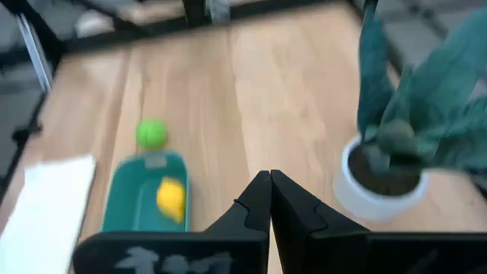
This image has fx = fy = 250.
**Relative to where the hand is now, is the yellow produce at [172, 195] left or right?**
I'd say left.

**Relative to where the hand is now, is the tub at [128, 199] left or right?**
I'd say left.

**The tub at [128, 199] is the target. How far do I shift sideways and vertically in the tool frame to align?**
The alignment correction needed for the tub at [128, 199] in the gripper frame is 18.5 cm to the left and 16.0 cm down.

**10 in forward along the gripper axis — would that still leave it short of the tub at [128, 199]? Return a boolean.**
False

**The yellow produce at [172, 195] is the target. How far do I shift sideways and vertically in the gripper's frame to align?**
Move the gripper 11.0 cm to the left and 13.5 cm down.

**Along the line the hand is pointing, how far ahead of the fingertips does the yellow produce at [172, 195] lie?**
Still 18.8 cm.

